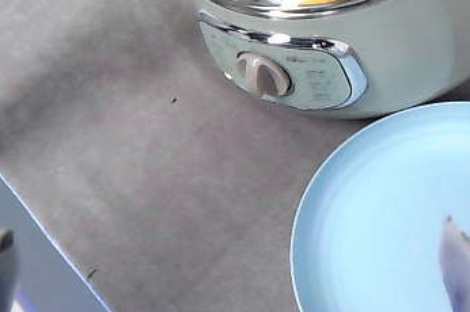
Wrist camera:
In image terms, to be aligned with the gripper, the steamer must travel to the left.
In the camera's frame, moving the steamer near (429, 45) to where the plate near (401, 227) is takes 0.01 metres to the left, 0.12 metres down and 0.03 metres forward.
